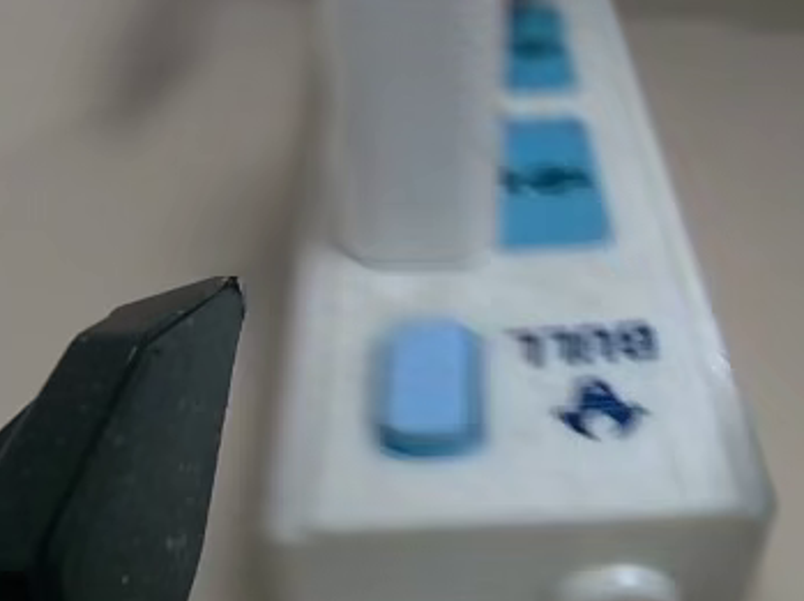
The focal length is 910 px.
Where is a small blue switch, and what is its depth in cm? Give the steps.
Location: (425, 385)
Edge pixels: (372, 388), (484, 388)
Size in pixels = 484 - 372 = 112 px
Physical size ≈ 1.4 cm
Distance from the camera = focal length * physical size / size in pixels = 910 * 1.4 / 112 = 11.4 cm
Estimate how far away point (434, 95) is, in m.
0.110
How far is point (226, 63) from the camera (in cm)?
23.4
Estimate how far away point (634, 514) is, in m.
0.103
